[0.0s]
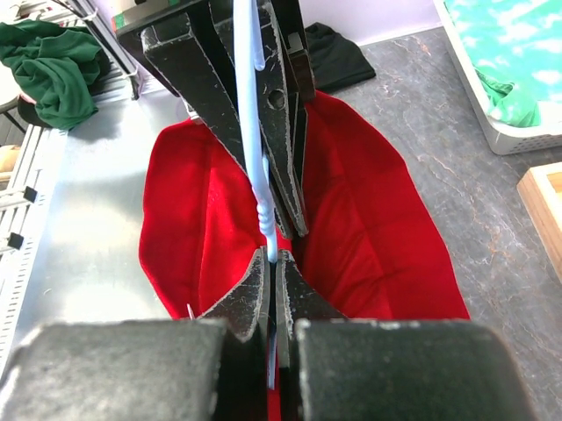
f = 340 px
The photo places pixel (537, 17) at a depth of 541 millimeters.
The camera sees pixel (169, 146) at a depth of 234 millimeters.
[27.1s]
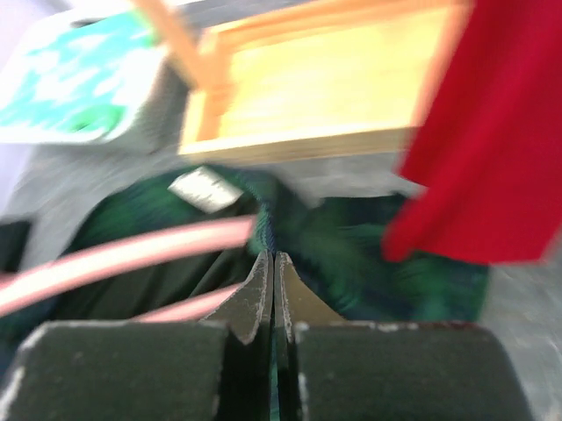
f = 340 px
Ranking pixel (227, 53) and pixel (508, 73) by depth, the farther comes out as pixel (227, 53).
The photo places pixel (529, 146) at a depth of 145 millimeters.
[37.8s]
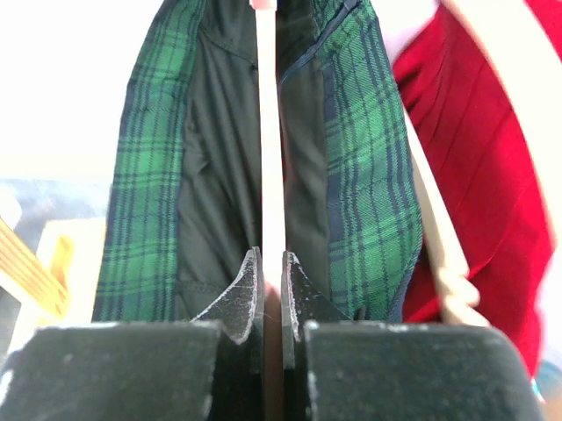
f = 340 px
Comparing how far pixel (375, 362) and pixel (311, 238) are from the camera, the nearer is pixel (375, 362).
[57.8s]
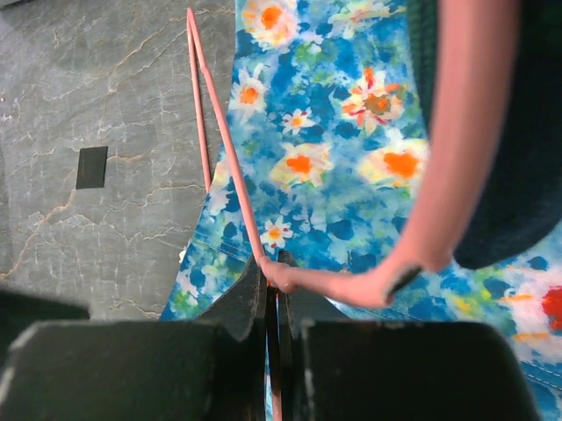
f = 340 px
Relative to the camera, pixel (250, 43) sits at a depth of 212 millimeters.
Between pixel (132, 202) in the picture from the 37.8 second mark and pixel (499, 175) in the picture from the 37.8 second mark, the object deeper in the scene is pixel (132, 202) in the picture from the 37.8 second mark.
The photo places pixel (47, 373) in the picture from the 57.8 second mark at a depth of 31 millimeters.
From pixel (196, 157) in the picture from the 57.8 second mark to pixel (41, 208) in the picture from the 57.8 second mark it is 190 millimeters.
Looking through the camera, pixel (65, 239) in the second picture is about 570 millimeters away.
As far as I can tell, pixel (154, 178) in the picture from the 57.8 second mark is 265 millimeters from the camera.
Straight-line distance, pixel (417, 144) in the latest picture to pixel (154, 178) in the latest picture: 190 millimeters.
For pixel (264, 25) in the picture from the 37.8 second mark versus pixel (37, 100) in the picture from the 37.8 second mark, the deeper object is pixel (37, 100) in the picture from the 37.8 second mark.
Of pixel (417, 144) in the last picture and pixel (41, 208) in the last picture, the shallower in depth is pixel (417, 144) in the last picture.
